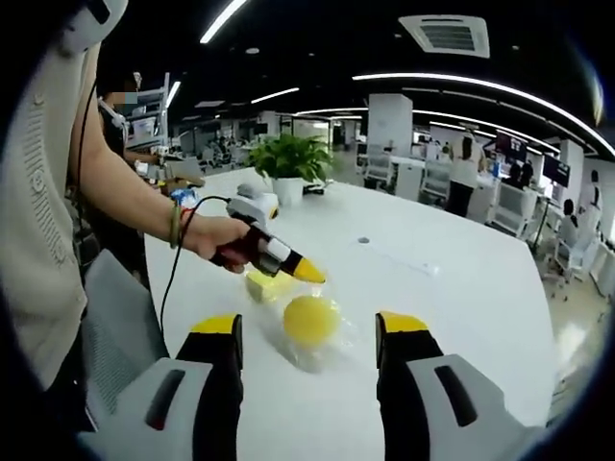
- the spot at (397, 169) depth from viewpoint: 2.97 m
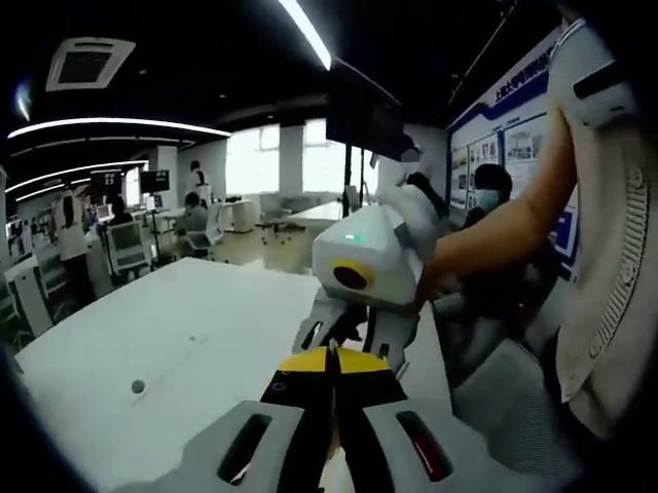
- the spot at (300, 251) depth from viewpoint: 3.66 m
